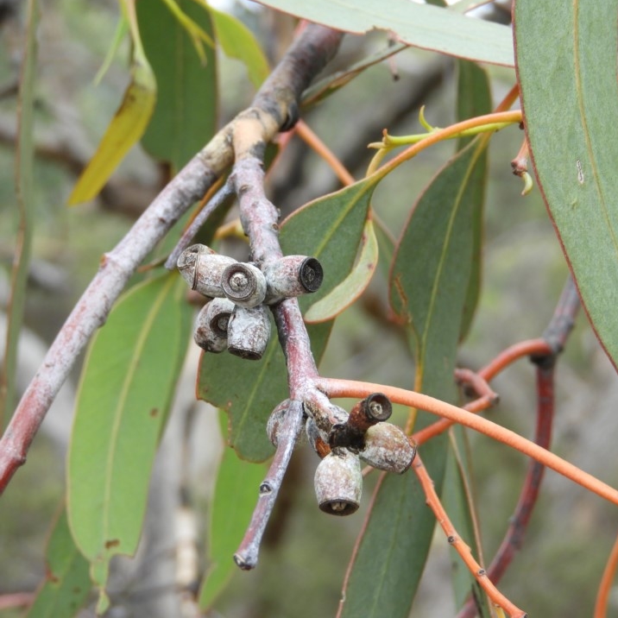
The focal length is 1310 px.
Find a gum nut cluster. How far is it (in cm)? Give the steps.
Location: (349, 448)
Edges: (274, 444), (413, 441)
Apparent span = √((413 - 274)² + (444 - 441)²) = 139 px
True span ≈ 2.0 cm
Depth = focal length × true span / apparent span = 1310 × 2.0 / 139 = 18.8 cm
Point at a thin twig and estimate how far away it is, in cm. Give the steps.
Location: (271, 486)
Edges: (243, 569), (299, 403)
Apparent span = √((299 - 243)² + (569 - 403)²) = 175 px
True span ≈ 2.4 cm
Depth = focal length × true span / apparent span = 1310 × 2.4 / 175 = 18.0 cm
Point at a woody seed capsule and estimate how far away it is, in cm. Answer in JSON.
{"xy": [338, 482], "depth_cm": 18.8}
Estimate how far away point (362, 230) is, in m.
0.277
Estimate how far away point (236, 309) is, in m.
0.204
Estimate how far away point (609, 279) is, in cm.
22.7
